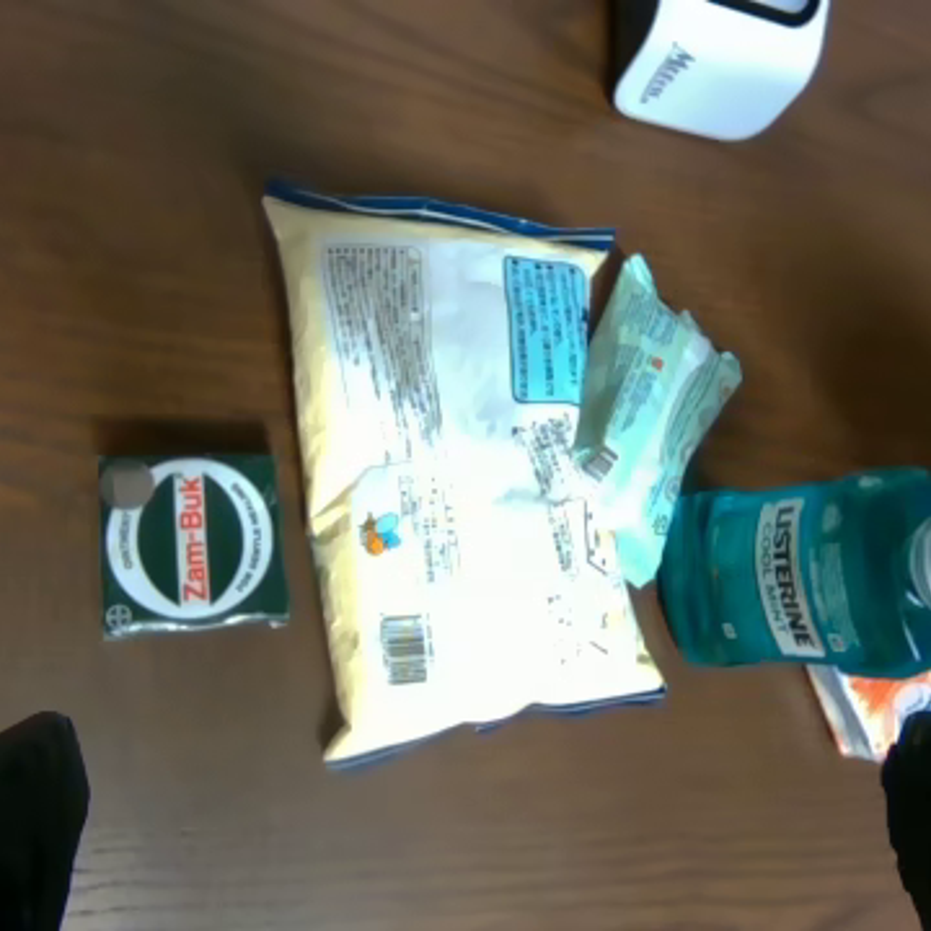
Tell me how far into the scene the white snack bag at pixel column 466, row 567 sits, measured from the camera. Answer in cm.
30.7 cm
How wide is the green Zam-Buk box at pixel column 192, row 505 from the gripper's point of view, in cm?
5.8 cm
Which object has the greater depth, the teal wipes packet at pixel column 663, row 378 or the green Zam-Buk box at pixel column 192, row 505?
the teal wipes packet
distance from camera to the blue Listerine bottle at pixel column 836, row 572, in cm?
28.9 cm
